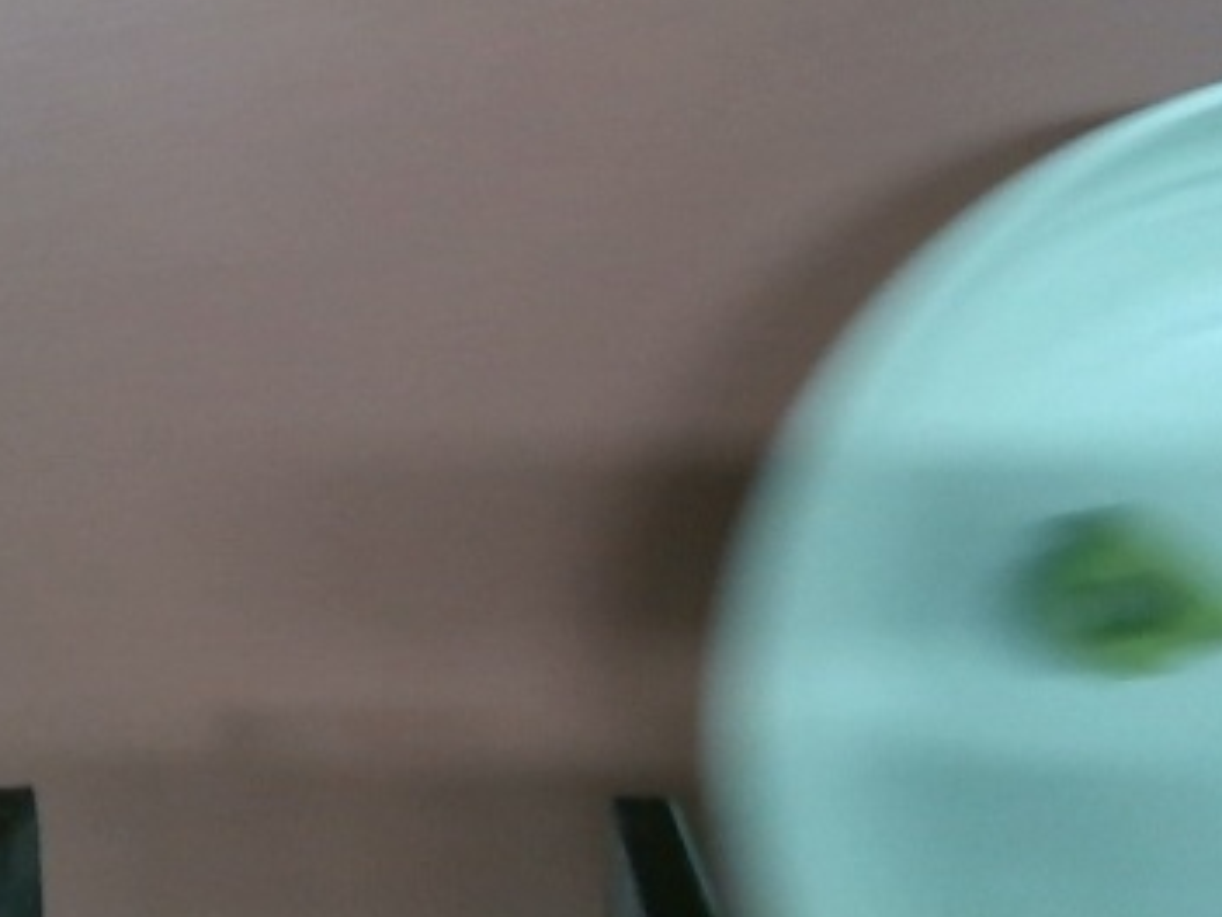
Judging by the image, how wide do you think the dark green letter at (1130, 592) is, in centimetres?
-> 2.3 cm
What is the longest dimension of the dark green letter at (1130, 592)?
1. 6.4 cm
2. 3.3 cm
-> 2.
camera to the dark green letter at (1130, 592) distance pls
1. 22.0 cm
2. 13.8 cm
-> 1.
